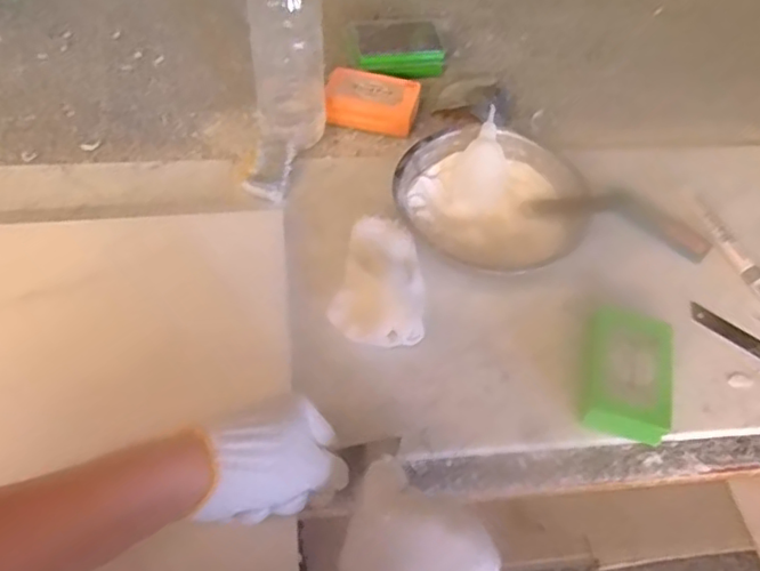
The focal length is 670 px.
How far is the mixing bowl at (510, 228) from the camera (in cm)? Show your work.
Edges: (392, 192), (587, 192)
Real size ≈ 17.0 cm
Apparent size = 587 - 392 = 195 px
Depth = focal length · real size / apparent size = 670 · 17.0 / 195 = 58.4 cm
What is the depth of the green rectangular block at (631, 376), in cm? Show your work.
Edges: (625, 309), (625, 438)
Real size ≈ 9.7 cm
Apparent size = 438 - 309 = 129 px
Depth = focal length · real size / apparent size = 670 · 9.7 / 129 = 50.4 cm
